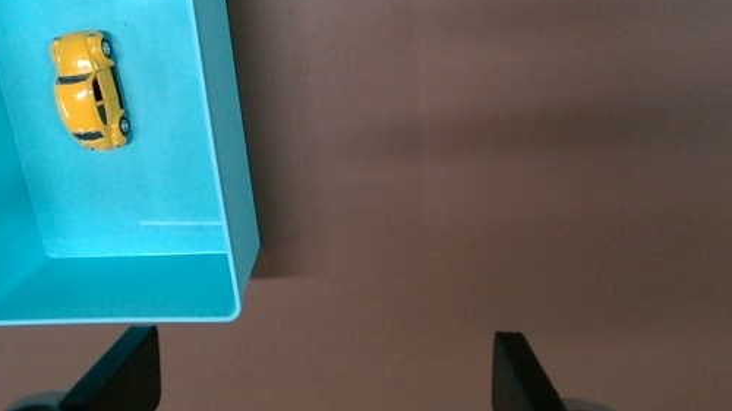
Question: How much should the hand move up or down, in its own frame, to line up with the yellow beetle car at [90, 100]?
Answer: Go 7.6 centimeters up.

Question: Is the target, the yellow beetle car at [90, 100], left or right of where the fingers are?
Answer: Going by the photo, left.

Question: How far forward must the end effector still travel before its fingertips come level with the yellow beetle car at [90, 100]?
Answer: Around 32.3 centimeters forward.

